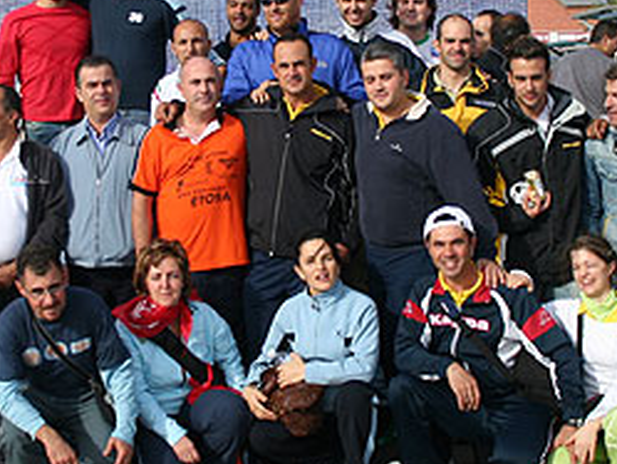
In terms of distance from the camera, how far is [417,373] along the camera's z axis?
15.3 ft

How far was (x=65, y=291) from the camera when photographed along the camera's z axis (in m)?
4.58

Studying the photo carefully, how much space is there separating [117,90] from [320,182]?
44.6 inches

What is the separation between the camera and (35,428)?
14.7 feet

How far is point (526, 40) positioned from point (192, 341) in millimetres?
2102

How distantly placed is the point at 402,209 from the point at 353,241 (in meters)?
0.38

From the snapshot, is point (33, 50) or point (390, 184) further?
point (33, 50)

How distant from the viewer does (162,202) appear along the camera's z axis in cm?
498

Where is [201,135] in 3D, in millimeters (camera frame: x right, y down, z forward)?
(-492, -447, 4962)

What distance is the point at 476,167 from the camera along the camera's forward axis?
16.4 feet

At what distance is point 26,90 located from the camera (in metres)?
5.89

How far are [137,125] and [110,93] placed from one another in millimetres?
231

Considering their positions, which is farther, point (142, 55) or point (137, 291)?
point (142, 55)

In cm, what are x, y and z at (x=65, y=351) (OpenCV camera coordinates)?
(-103, 50, 461)

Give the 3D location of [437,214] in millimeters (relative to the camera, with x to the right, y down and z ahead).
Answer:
(532, -76, 4530)

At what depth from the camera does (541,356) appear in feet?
14.9

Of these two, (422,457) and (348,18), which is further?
(348,18)

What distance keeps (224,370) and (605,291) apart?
168 cm

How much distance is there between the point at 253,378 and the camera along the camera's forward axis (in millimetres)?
4787

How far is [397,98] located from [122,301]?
161cm

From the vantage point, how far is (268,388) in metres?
4.73
